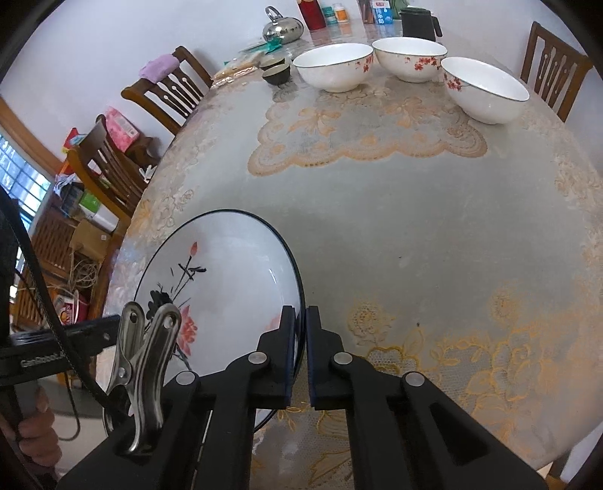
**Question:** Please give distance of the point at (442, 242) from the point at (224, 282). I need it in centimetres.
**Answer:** 18.0 cm

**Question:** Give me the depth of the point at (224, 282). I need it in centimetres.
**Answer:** 17.9 cm

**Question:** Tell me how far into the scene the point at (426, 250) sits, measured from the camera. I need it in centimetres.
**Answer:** 16.7 cm

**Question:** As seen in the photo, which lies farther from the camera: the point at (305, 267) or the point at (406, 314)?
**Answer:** the point at (305, 267)

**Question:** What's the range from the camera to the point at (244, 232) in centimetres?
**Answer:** 16.9 cm

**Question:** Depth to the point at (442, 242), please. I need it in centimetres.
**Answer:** 16.4 cm

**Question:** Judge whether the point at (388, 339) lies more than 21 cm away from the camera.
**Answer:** no

